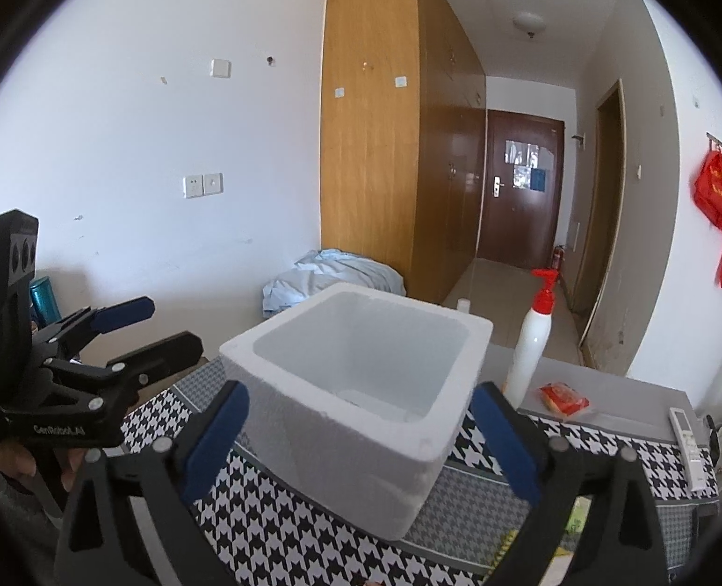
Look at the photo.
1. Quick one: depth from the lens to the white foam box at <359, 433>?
~142 millimetres
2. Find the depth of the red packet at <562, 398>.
~325 millimetres
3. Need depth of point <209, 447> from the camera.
~71 millimetres
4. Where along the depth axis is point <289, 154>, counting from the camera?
~1330 millimetres
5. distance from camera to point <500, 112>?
~2832 millimetres
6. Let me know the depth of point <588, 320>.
~1617 millimetres
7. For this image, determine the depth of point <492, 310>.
~2295 millimetres
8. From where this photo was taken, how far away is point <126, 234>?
~747 millimetres
